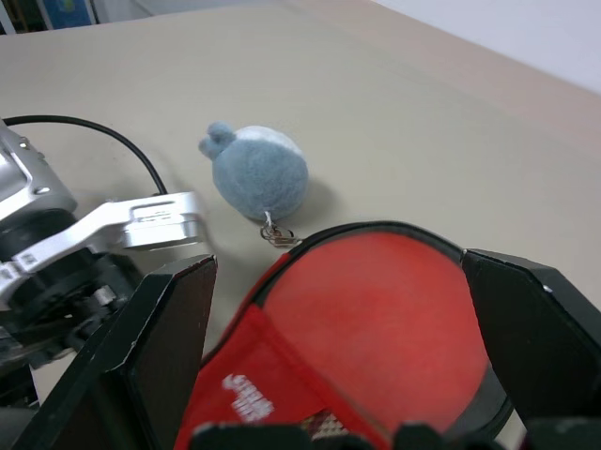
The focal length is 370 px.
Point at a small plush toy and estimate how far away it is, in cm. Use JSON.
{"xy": [259, 168], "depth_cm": 27.3}
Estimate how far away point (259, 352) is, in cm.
22.1
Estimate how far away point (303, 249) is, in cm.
28.0
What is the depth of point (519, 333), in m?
0.076
